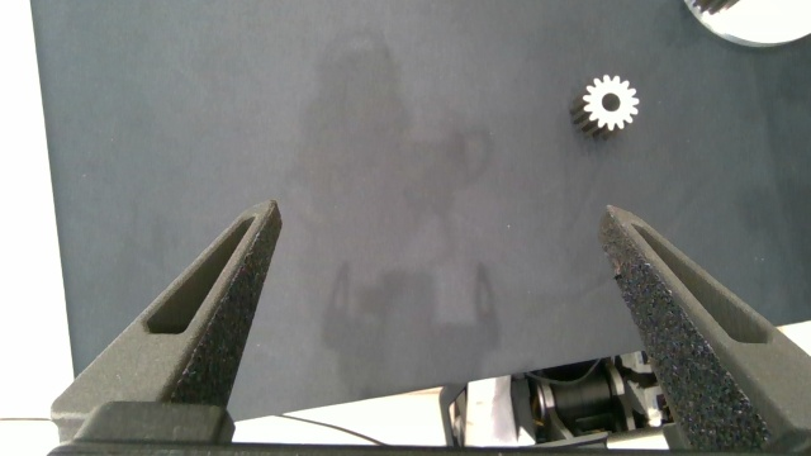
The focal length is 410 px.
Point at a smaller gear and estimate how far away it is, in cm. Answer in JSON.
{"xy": [603, 109], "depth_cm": 31.3}
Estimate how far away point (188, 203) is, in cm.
32.4
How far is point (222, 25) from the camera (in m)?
0.335
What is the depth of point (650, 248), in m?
0.103
